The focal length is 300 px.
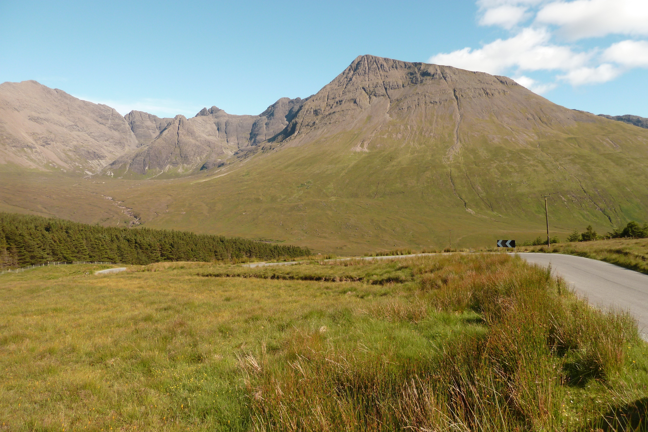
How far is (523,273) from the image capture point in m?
9.18

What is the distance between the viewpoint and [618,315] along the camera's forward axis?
503 centimetres

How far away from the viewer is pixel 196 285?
2147cm

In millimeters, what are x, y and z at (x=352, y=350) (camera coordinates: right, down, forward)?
(466, 2169, 4777)

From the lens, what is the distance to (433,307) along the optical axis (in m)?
8.14

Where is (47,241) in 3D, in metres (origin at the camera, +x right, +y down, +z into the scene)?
(-70.19, 6.54, 75.25)

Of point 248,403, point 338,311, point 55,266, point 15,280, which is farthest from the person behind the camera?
point 55,266

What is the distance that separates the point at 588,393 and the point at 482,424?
6.34 ft

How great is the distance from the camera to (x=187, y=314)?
470 inches

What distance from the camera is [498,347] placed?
3.92m

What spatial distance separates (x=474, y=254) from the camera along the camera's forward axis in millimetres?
22891

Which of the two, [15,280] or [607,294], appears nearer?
[607,294]

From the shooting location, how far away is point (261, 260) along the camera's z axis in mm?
43875

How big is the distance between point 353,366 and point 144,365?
5601 millimetres

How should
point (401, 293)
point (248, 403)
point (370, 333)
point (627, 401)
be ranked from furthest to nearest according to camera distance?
point (401, 293), point (370, 333), point (248, 403), point (627, 401)

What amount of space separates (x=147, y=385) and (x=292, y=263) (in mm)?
26593

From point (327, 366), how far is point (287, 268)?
76.2ft

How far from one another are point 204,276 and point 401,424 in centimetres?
2770

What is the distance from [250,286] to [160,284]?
8115mm

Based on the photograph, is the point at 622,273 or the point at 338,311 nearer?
the point at 338,311

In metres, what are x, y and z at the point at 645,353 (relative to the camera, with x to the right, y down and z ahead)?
(4.85, 2.08, 4.48)

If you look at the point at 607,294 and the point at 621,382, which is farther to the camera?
the point at 607,294

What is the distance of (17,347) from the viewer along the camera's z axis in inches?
338
